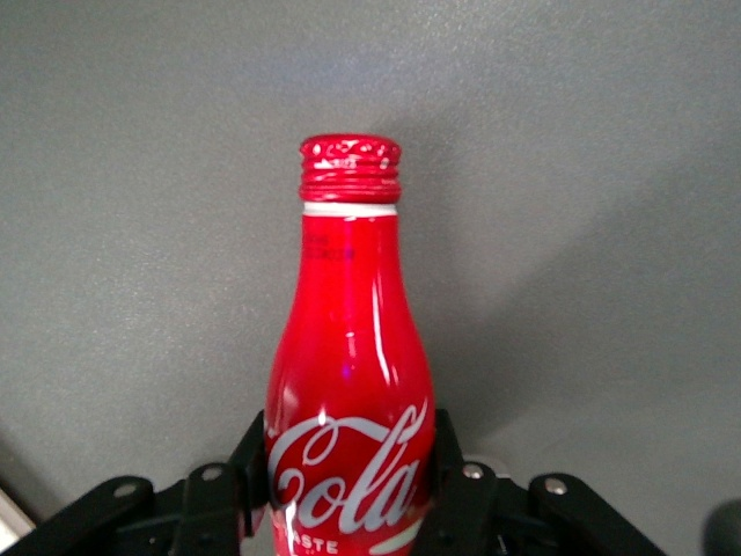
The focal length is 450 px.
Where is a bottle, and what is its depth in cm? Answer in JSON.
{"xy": [351, 402], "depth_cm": 10.3}
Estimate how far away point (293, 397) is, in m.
0.11
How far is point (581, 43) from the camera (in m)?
0.14
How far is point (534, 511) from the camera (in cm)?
9.8
